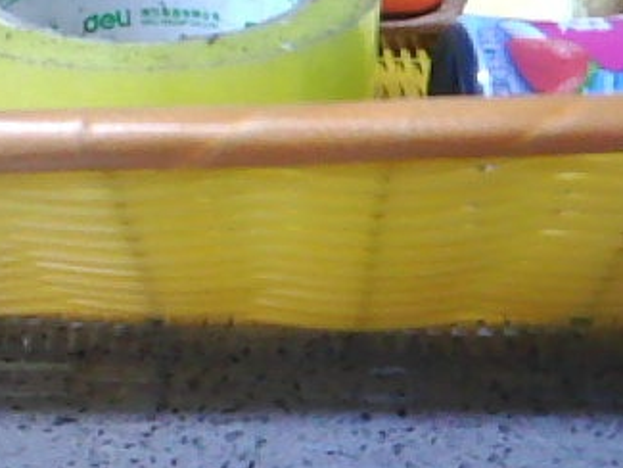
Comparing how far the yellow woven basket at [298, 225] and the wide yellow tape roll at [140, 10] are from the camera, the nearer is the yellow woven basket.
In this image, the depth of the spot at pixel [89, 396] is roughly 8 inches.
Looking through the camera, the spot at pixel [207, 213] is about 6 inches away.
